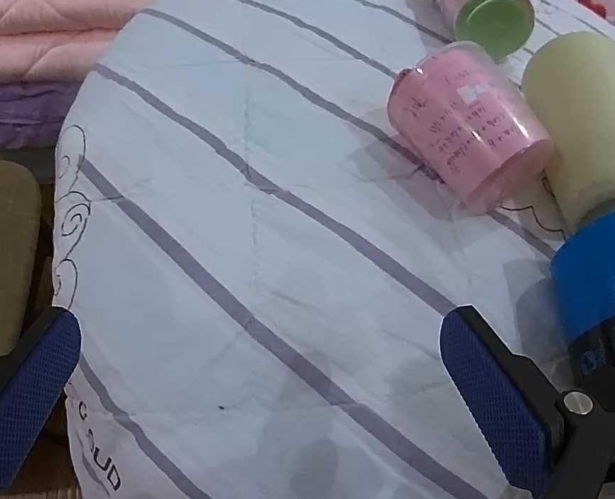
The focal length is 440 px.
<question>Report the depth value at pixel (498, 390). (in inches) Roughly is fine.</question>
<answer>3</answer>
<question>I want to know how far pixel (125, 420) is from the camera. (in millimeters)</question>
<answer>156</answer>
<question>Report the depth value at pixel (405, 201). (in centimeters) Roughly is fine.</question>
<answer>21</answer>
